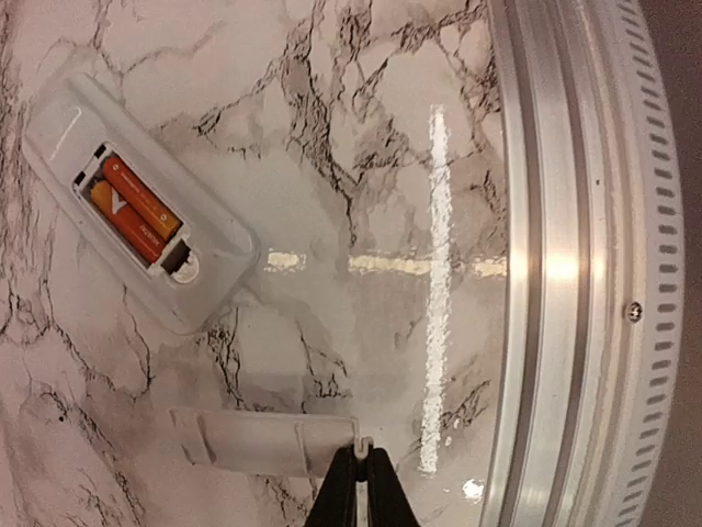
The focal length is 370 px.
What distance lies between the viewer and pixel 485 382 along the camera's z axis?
0.486 ft

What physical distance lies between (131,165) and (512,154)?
0.515 ft

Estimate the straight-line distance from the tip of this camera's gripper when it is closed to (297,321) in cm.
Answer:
6.4

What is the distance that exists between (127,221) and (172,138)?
0.142 feet

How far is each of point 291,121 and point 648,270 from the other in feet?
0.628

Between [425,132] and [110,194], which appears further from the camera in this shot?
[425,132]

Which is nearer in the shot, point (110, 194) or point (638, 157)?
point (110, 194)

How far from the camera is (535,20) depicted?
0.497 feet

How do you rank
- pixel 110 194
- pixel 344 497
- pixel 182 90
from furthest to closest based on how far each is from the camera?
pixel 182 90
pixel 110 194
pixel 344 497

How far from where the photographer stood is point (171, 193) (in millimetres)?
119

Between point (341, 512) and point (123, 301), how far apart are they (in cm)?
12.6

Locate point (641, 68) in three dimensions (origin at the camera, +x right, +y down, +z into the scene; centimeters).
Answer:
(17.3, -12.4, 15.7)

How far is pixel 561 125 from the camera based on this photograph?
152 millimetres

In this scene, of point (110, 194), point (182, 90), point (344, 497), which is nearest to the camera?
point (344, 497)

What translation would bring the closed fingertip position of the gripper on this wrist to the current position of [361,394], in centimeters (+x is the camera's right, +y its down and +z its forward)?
(0.0, -0.3, 5.1)

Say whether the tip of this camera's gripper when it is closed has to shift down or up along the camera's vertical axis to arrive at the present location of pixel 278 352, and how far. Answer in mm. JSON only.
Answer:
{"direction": "up", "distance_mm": 21}

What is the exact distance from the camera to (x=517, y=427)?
0.149m

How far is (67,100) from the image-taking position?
4.42 inches

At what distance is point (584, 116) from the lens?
153mm

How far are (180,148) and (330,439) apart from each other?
0.126m

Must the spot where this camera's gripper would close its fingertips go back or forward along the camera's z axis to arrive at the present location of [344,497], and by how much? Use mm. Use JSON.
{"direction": "back", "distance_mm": 25}

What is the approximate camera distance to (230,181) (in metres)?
0.140

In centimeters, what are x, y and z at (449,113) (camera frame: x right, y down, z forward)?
(3.9, -6.8, 14.7)

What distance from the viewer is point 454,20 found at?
0.485 ft

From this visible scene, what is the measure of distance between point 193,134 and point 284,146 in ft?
0.133

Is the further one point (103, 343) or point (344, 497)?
point (103, 343)

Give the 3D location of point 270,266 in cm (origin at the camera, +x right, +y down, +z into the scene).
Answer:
(-3.4, -0.2, 14.1)
